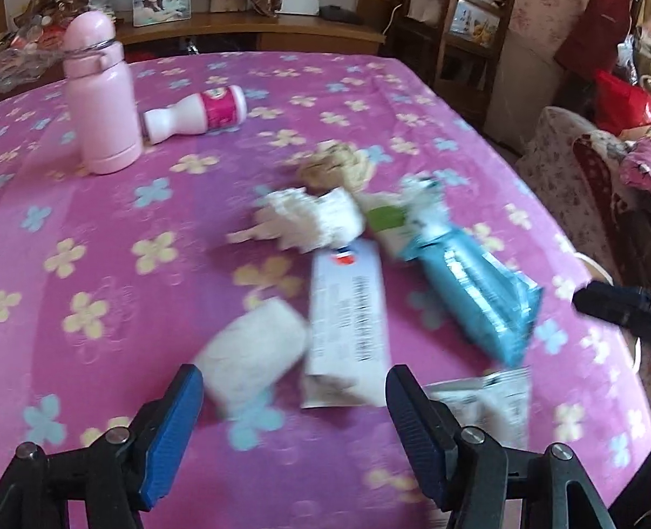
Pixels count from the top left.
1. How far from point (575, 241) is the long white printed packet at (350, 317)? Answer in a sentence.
The direct distance between the long white printed packet at (350, 317) and point (575, 241) works out to 909 mm.
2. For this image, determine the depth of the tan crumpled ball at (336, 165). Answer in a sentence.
Measured from the camera, the tan crumpled ball at (336, 165) is 274 mm away.
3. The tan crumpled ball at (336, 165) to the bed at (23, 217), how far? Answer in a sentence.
The actual distance between the tan crumpled ball at (336, 165) and the bed at (23, 217) is close to 309 mm.
